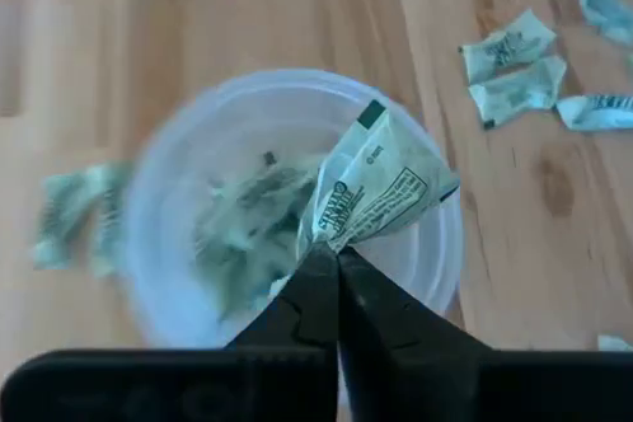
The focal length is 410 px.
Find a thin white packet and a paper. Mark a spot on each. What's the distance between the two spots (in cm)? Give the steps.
Thin white packet: at (595, 112), depth ≈ 22.7 cm
Paper: at (516, 45), depth ≈ 24.0 cm
Difference in the image plane ≈ 5.6 cm
Depth difference = 24.0 - 22.7 = 1.3 cm
Straight-line distance = √(difference in the image plane² + depth difference²) = √(5.6² + 1.3²) = 5.7 cm
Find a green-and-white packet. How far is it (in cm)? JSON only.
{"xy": [612, 17], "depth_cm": 25.2}
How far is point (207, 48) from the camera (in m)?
0.240
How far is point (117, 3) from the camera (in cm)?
24.6
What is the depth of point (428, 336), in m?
0.062
